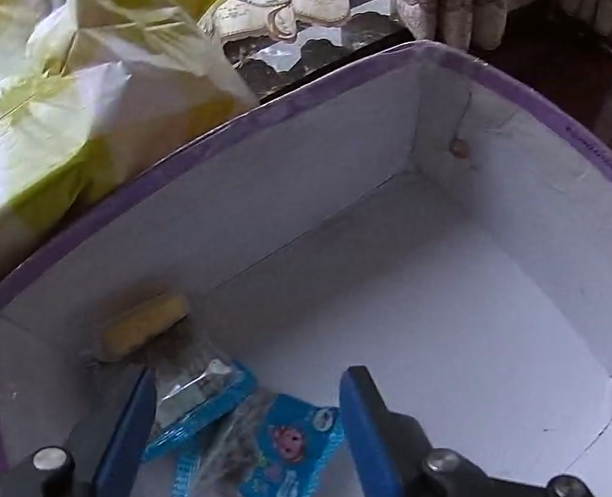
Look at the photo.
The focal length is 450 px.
Prompt: how far is the spot at (x=63, y=78) from the spot at (x=99, y=319) in real life
Report lengths in metres. A rough figure will do.
Response: 0.15

Prompt: how far is the spot at (x=208, y=82) from the spot at (x=435, y=119) in real life
Report lengths in metres. A rough figure will do.
Response: 0.15

Prompt: how far is the spot at (x=564, y=420) from the spot at (x=571, y=58) in real life
Report lengths in metres. A rough figure will do.
Response: 1.37

Prompt: Can you tell if the spot at (x=208, y=82) is more than 0.57m away from the camera?
Response: no

